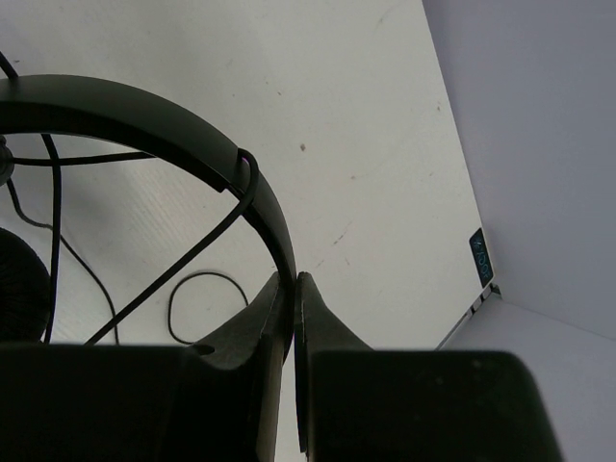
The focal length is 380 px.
Find the depth of point (496, 261). (Unit: centimeters) Tell me briefly.
61.8 centimeters, roughly.
distance camera point (357, 194)
(Unit: centimeters) Tell me briefly.
Roughly 42.8 centimeters.
How far is point (38, 177) from where the picture was taken in centimeters? Tell me briefly.
I'd estimate 26.3 centimeters.
